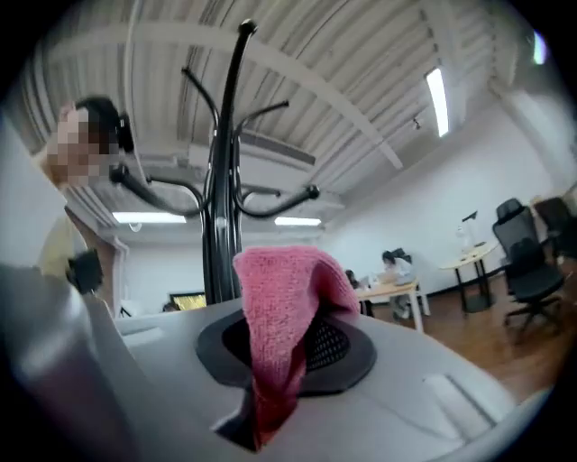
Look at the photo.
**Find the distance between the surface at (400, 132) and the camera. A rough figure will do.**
172 centimetres

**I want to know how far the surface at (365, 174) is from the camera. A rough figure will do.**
281 centimetres

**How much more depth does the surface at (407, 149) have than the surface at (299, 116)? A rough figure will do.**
66 centimetres

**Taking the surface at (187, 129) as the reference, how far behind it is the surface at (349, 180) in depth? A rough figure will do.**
179 centimetres

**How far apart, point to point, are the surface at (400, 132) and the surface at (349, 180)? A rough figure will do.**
148 centimetres

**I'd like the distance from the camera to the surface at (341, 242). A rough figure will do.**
364 centimetres

